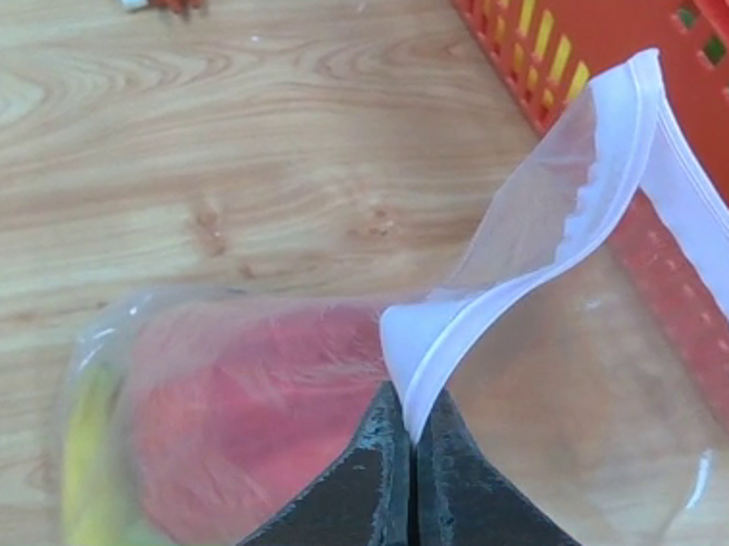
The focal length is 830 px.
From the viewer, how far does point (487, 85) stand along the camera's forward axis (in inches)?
18.82

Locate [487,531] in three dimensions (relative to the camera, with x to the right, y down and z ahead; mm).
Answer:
(13, 26, 83)

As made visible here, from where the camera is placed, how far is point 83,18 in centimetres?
48.4

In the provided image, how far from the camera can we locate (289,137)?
46.6 cm

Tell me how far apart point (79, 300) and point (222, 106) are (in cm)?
13.0

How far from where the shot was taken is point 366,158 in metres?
0.463

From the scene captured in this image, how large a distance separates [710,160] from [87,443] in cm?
30.6

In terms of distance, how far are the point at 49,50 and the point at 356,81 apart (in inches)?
6.74

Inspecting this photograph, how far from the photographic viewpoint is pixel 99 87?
47.2cm

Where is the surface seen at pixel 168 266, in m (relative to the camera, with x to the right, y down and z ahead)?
(-0.102, -0.003, 0.443)

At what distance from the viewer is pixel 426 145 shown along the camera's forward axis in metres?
0.466

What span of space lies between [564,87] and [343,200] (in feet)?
0.442

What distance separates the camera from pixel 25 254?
44.4 cm

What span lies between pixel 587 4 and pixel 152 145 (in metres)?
0.247

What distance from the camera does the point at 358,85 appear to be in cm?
47.6

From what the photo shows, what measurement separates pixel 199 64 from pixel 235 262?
11.9cm

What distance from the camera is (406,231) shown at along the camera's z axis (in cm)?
45.1

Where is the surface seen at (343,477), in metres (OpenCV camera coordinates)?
(-0.002, 0.024, 0.099)
